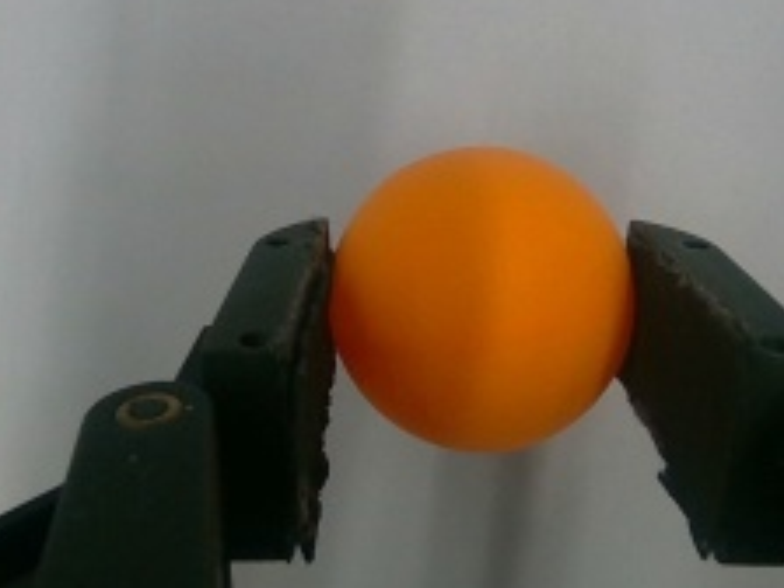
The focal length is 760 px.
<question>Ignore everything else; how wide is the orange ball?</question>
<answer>Roughly 3.5 cm.</answer>
